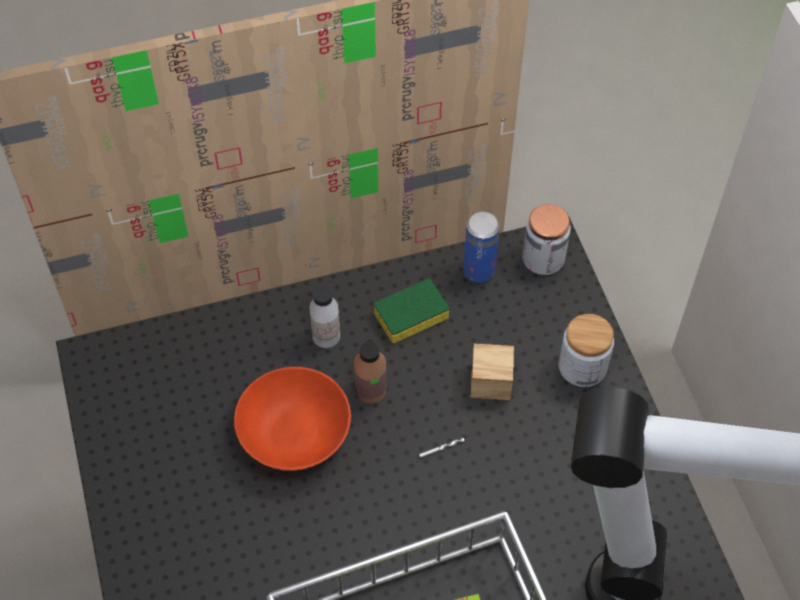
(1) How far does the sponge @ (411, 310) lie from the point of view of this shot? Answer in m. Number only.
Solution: 2.2
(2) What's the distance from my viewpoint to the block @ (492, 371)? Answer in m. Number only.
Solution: 2.1
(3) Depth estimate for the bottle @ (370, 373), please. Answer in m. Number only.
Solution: 2.0
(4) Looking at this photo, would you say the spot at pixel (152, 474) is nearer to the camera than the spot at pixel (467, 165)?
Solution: yes
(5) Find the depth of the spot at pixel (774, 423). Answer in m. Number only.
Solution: 2.4
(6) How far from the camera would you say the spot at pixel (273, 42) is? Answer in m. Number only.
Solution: 2.2
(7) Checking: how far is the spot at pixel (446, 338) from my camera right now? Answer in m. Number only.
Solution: 2.2
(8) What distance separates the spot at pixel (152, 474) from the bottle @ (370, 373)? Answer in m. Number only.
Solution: 0.4
